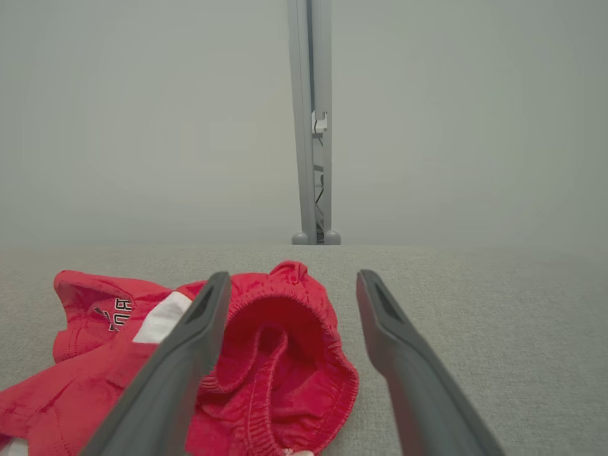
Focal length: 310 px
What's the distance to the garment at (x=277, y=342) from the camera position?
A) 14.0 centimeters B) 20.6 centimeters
B
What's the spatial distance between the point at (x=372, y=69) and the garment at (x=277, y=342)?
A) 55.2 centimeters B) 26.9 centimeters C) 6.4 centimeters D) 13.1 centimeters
A
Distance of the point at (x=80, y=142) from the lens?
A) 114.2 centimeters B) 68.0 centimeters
B
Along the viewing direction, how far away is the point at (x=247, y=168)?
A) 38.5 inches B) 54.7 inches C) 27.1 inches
C
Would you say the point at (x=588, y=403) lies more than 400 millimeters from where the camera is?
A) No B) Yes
A
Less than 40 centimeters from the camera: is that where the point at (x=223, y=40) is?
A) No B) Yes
A
